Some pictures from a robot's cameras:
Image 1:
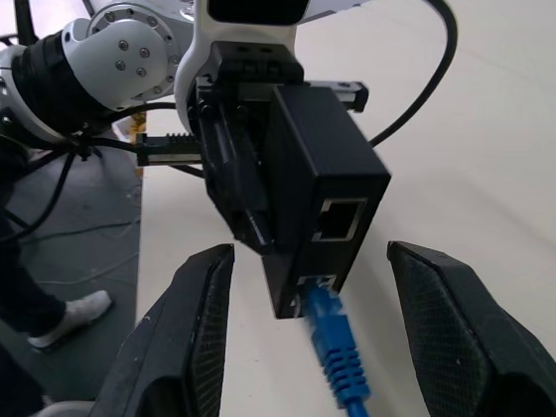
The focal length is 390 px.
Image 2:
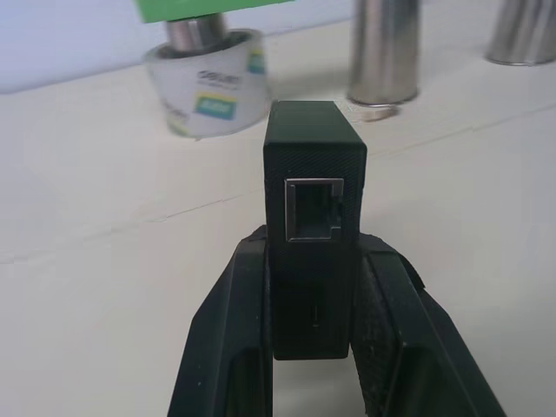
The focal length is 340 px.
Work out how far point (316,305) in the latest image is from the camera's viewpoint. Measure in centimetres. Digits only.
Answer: 8.1
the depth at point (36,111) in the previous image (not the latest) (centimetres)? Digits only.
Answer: 22.4
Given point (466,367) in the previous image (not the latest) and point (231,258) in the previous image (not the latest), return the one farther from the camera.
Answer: point (231,258) in the previous image (not the latest)
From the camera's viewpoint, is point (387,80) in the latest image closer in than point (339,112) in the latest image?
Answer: nope
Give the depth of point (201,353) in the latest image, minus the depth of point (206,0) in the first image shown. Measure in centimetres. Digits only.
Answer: -9.1
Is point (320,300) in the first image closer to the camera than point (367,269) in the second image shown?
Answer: nope
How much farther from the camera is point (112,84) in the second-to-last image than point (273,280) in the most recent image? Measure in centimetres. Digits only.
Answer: 14.3
